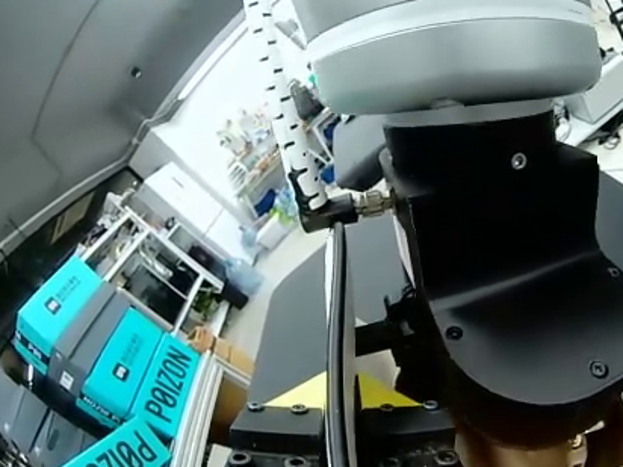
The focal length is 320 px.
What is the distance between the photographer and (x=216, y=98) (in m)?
4.89

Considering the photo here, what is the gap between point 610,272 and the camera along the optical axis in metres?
0.07

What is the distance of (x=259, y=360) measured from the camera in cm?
64.7

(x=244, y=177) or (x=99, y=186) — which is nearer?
(x=99, y=186)

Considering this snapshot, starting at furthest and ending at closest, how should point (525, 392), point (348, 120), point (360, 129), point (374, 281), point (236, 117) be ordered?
1. point (236, 117)
2. point (348, 120)
3. point (360, 129)
4. point (374, 281)
5. point (525, 392)

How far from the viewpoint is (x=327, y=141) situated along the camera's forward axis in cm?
463.9

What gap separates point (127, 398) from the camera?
0.72 meters

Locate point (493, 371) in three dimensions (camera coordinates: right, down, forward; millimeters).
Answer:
(44, 33, 63)

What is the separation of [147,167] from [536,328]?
5705 millimetres

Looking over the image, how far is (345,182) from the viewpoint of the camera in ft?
3.68

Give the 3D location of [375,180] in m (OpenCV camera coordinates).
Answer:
(0.222, -0.187, 1.096)

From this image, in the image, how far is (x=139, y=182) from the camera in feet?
16.25

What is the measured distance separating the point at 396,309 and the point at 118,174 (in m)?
5.69

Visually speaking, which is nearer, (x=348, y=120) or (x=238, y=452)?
(x=238, y=452)

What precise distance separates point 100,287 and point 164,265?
111.67 inches

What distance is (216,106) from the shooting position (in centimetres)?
494.8

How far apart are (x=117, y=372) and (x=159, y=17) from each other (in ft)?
15.82

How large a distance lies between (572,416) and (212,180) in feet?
17.24

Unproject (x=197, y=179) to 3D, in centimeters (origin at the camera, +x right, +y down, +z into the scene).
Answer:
(-181.0, -87.8, 480.9)

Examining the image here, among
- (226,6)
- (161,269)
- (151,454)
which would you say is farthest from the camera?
(226,6)

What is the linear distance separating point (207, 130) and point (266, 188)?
4.928ft

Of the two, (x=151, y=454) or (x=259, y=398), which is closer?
(x=259, y=398)

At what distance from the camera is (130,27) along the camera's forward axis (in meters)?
3.20
